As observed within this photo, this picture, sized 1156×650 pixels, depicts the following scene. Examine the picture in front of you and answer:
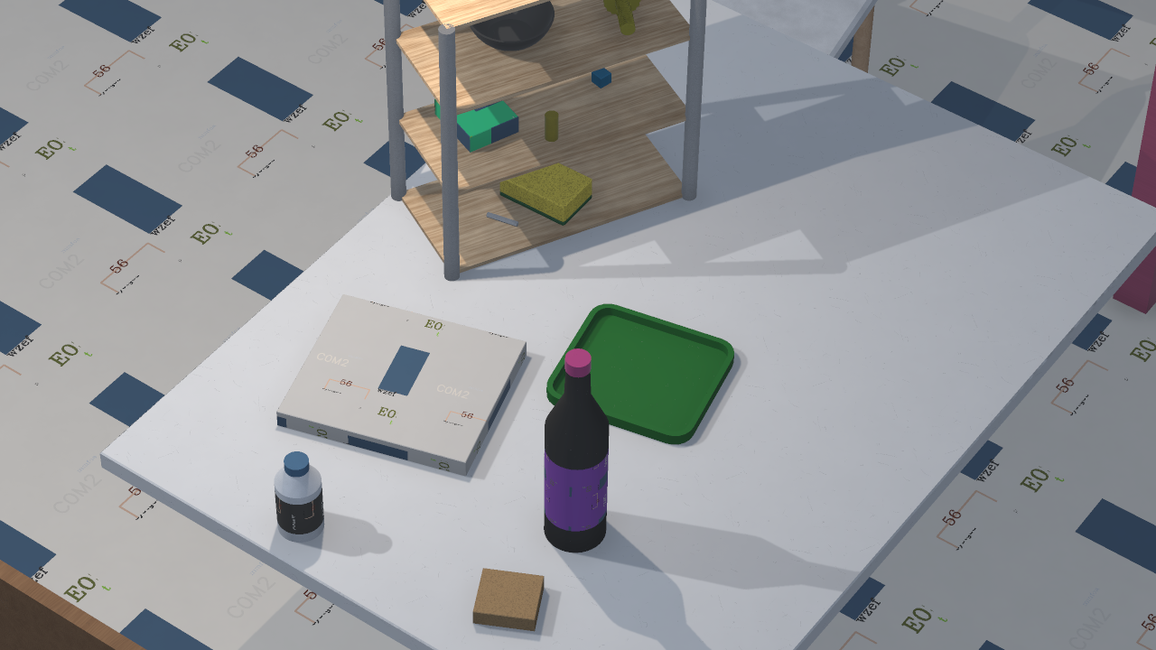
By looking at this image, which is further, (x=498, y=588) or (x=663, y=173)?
(x=663, y=173)

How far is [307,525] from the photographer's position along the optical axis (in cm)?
393.0

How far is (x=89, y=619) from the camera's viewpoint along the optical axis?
3.58 metres

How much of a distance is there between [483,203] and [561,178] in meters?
0.11

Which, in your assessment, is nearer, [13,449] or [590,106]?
[590,106]

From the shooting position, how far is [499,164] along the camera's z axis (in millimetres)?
4209

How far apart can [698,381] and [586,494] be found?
332 mm

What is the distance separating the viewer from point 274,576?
15.826 ft

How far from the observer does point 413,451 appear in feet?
13.21

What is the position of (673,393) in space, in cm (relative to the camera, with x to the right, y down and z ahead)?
(12.0, 8.6, 412.5)

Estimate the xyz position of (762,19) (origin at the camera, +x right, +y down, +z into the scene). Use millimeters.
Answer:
(284, -470, 5015)

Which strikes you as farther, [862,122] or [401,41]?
[862,122]

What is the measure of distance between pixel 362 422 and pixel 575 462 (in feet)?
1.15

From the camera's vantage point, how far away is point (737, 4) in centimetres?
504.0

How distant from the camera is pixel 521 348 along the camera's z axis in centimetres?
414.4

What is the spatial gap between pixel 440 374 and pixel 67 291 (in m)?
1.30

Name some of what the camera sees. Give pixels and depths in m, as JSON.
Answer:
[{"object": "box", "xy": [403, 385], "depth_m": 4.097}, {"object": "sponge", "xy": [550, 191], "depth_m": 4.325}]

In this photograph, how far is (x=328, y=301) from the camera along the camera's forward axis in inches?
166.75
